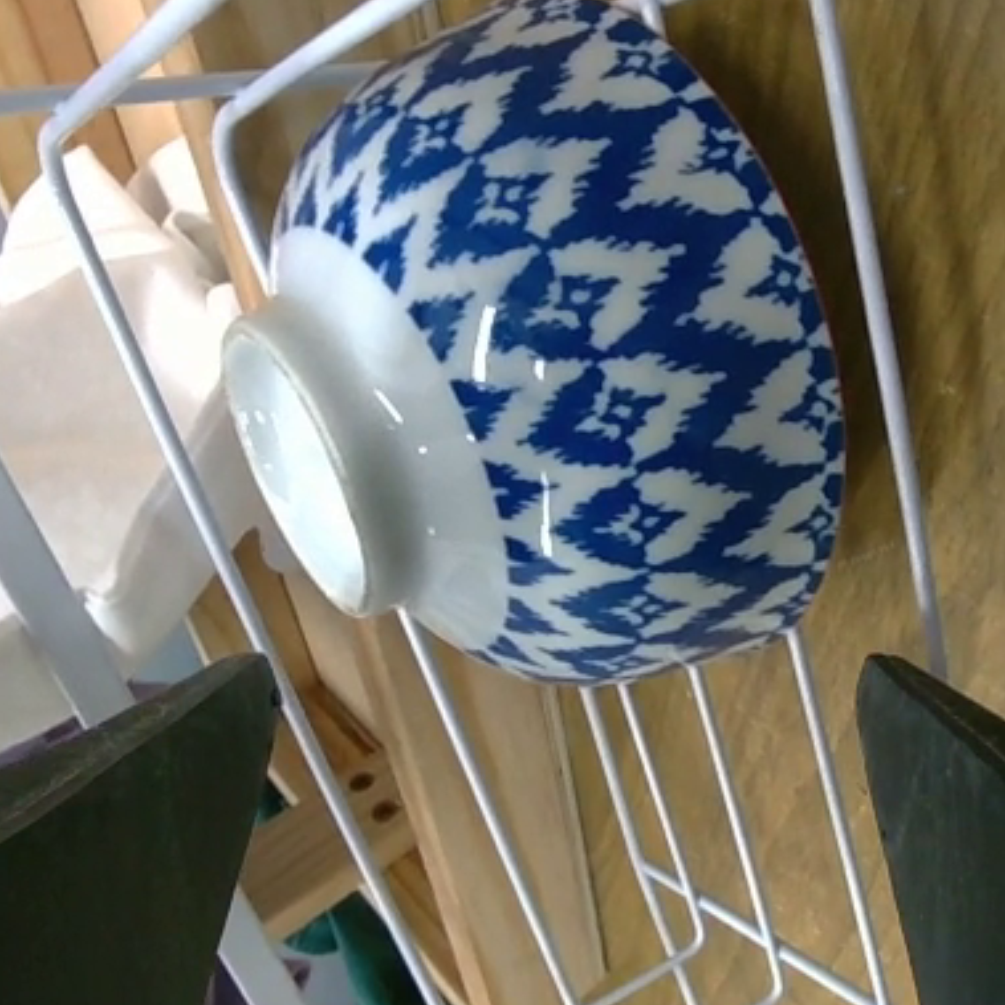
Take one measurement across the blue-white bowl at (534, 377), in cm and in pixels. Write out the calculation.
Physical span ≈ 9.5 cm
Edge pixels: (383, 69), (680, 662)
Apparent span = √((680 - 383)² + (662 - 69)²) = 663 px
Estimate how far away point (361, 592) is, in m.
0.16
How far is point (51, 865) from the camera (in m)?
0.09
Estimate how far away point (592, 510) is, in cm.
13.5
